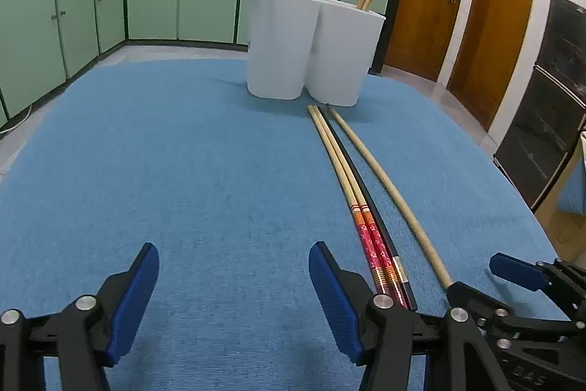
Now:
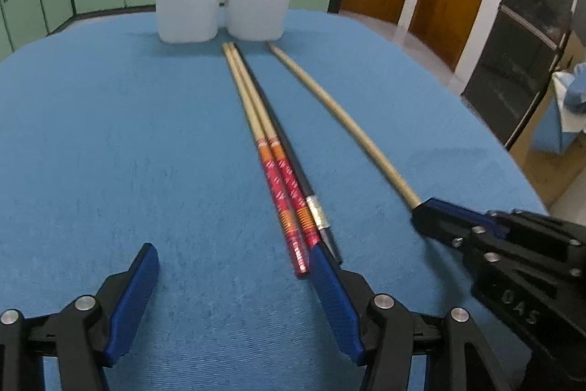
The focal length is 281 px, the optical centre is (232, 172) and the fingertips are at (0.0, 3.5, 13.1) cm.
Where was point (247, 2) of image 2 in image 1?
[331, 68]
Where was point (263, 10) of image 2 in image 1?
[343, 77]
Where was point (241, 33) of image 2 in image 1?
[321, 95]
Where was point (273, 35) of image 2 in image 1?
[349, 102]
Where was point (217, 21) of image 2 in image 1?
[303, 82]
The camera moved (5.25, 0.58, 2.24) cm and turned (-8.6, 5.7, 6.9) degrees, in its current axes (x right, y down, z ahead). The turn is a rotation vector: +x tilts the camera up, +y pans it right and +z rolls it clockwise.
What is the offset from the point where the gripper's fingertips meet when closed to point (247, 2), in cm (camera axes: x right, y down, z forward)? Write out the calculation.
Same point in image 1: (331, 68)
Lens distortion: too large to triangulate
Depth by eye ≈ 25.0 cm
Right of the camera ≈ 1.5 cm
Down from the camera ≈ -17.4 cm
Offset = (right, down, depth) − fingertips = (1.5, -17.4, 25.0) − (0.0, 3.5, 13.1) = (1.5, -20.9, 11.9) cm
Is that point where the fingertips would close? no
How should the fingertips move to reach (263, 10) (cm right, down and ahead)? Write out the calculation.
Same point in image 1: (343, 77)
Lens distortion: too large to triangulate
Depth by eye ≈ 25.8 cm
Right of the camera ≈ 3.2 cm
Down from the camera ≈ -16.9 cm
Offset = (right, down, depth) − fingertips = (3.2, -16.9, 25.8) − (0.0, 3.5, 13.1) = (3.2, -20.4, 12.7) cm
Is that point where the fingertips would close? no
